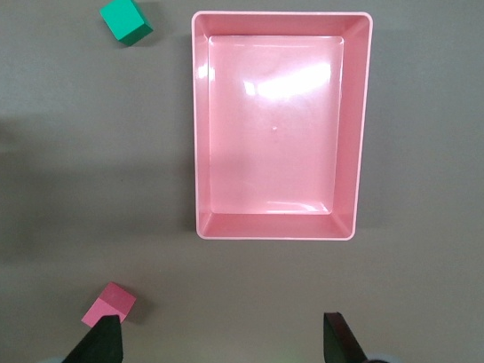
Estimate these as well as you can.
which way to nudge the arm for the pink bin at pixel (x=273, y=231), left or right I'd say right.
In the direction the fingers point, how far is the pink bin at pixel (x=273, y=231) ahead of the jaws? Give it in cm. The pink bin at pixel (x=273, y=231): 38 centimeters.
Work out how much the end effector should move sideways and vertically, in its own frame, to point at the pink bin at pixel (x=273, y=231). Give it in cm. It's 6 centimeters to the right and 5 centimeters down.
